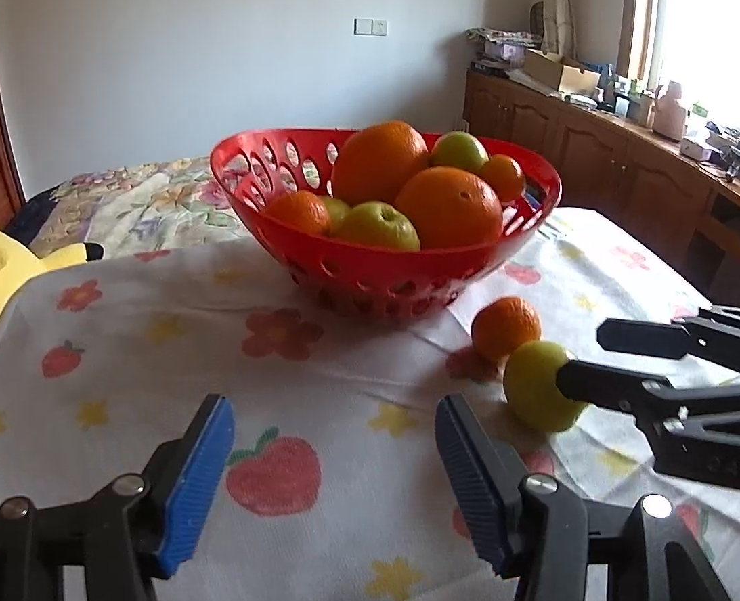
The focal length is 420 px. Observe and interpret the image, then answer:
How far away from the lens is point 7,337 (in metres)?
0.232

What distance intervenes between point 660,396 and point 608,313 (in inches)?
8.42

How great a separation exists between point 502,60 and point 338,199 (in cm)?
199.3

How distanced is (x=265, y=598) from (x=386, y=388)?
0.447 ft

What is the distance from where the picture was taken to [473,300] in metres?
0.312

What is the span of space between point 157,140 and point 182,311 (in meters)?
1.903

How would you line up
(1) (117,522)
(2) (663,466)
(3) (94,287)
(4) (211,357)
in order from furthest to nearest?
(3) (94,287), (4) (211,357), (2) (663,466), (1) (117,522)

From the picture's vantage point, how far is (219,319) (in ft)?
0.899

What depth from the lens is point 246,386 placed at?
0.231 meters

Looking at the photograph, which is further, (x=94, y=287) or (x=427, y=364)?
(x=94, y=287)

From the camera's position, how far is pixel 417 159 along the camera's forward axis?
306 mm

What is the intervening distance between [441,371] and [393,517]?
101 mm

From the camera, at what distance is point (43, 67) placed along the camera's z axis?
1273 mm

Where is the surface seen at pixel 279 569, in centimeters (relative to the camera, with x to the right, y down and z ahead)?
(-3.6, 11.7, 14.9)

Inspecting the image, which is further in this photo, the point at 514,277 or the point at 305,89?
the point at 305,89

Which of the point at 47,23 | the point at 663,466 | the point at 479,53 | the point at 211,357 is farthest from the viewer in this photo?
the point at 479,53

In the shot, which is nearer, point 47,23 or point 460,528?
point 460,528

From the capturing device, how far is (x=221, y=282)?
30.7 cm

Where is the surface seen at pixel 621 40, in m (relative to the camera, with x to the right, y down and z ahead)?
(1.197, -1.187, 1.385)

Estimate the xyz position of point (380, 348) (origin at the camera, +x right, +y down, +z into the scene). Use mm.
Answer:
(7, 31, 266)

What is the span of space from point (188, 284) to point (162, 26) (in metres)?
1.839

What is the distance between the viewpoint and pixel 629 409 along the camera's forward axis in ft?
0.448

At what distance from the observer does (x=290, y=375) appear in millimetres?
241
